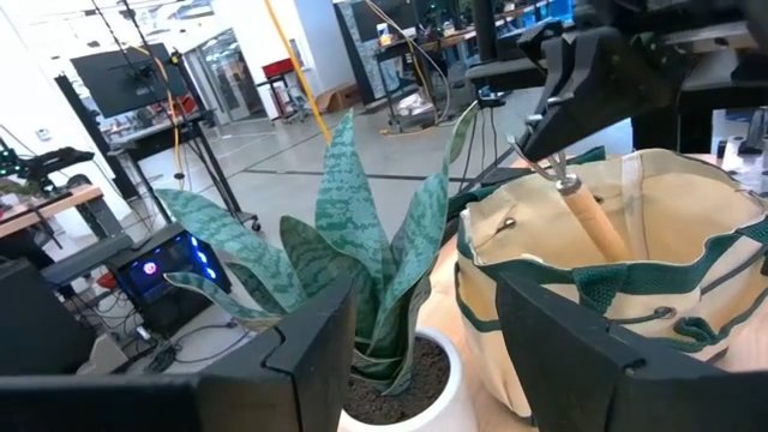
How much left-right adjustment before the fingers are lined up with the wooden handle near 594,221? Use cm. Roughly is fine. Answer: 13 right
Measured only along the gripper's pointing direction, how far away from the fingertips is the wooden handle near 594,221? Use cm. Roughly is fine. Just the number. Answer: 16
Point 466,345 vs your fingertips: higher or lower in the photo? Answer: lower
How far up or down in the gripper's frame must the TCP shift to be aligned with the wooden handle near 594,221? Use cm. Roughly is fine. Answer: 4 down
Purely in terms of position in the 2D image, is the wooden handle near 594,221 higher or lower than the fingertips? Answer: higher
